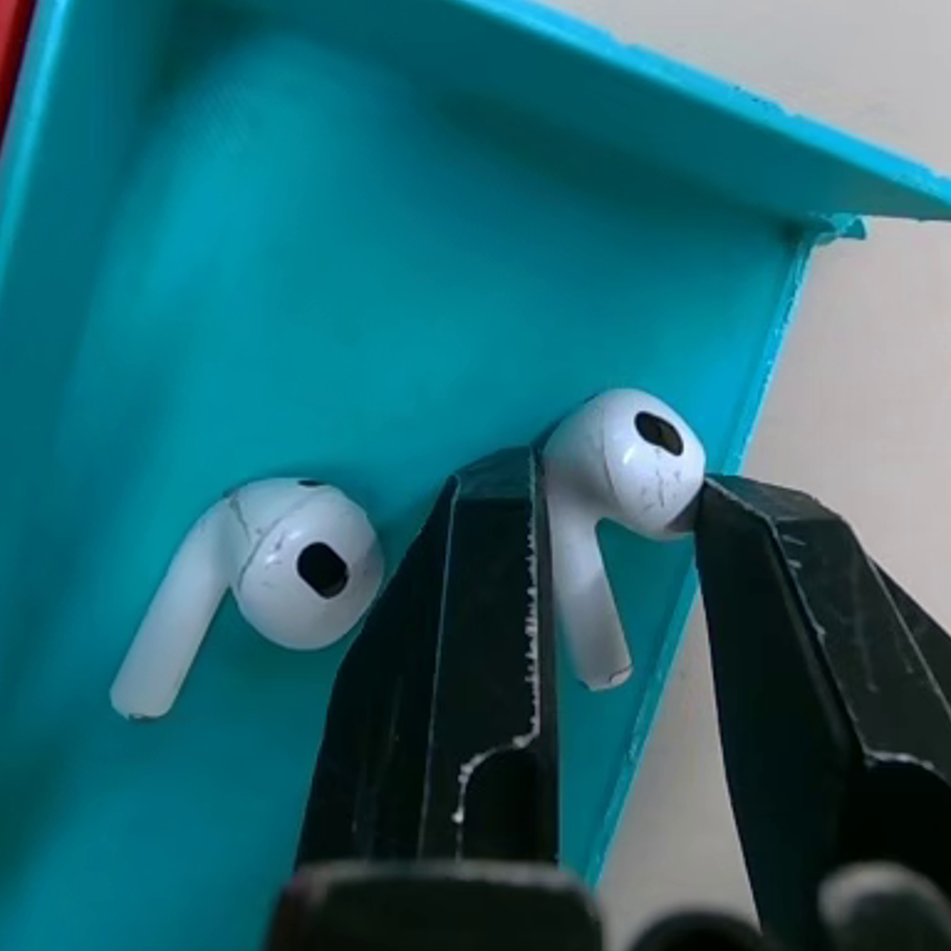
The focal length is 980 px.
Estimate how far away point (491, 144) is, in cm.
9.8
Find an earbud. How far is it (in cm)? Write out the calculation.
Pixel: (286, 546)
Edges: (139, 627), (372, 529)
Size in pixels = sqrt((372 - 139)^2 + (627 - 529)^2) = 253 px
Physical size: about 2.5 cm
Distance from the camera = focal length * physical size / size in pixels = 980 * 2.5 / 253 = 9.7 cm
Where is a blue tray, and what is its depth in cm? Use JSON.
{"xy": [347, 211], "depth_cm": 9.6}
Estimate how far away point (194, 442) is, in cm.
9.6
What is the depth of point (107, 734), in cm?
9.9
